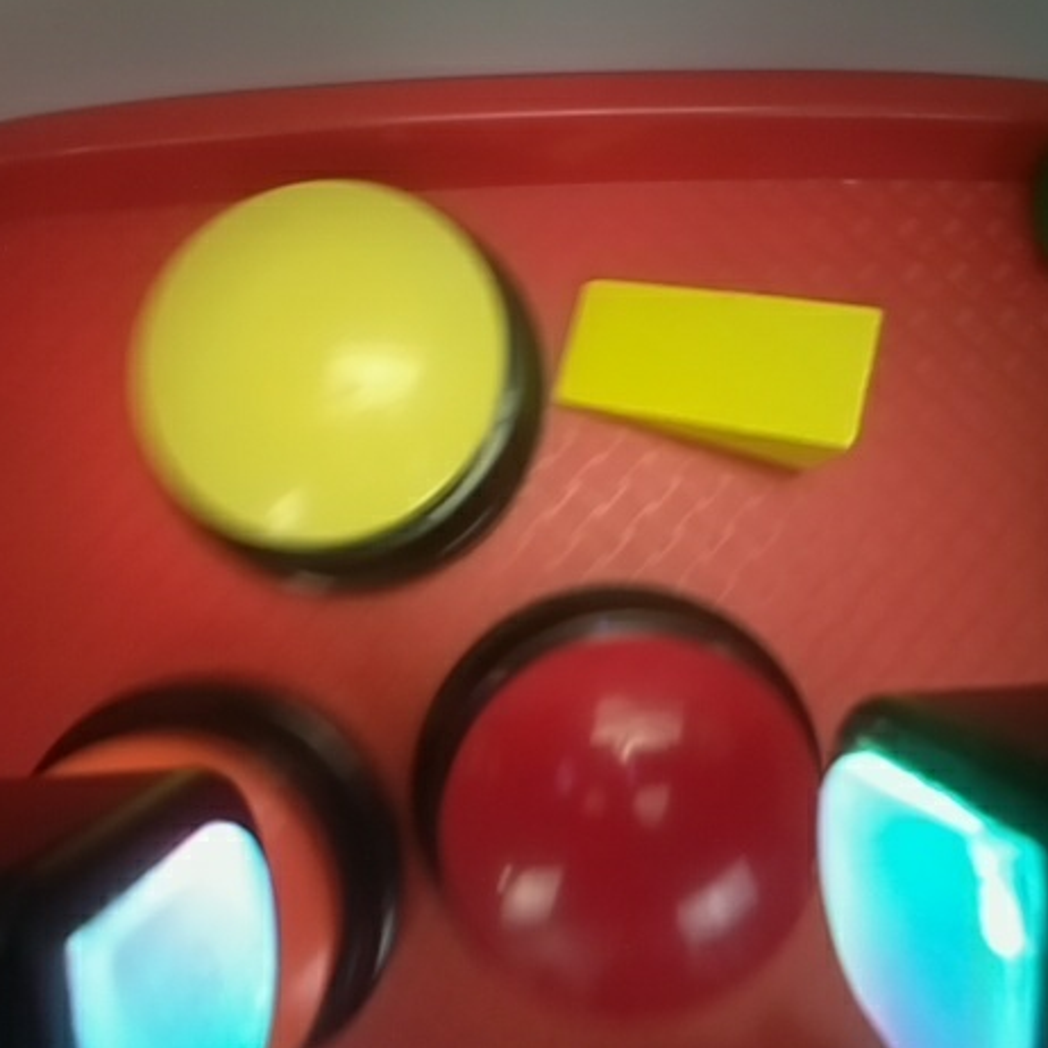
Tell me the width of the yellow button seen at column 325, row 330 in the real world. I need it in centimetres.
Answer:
The yellow button seen at column 325, row 330: about 7.1 cm.
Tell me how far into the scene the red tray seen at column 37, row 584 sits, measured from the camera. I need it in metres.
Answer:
It's roughly 0.168 m from the lens.
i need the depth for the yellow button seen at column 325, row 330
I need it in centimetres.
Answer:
Roughly 13.7 cm from the viewpoint.
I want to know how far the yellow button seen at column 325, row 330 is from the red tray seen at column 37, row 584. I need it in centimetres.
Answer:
Approximately 9.7 cm.
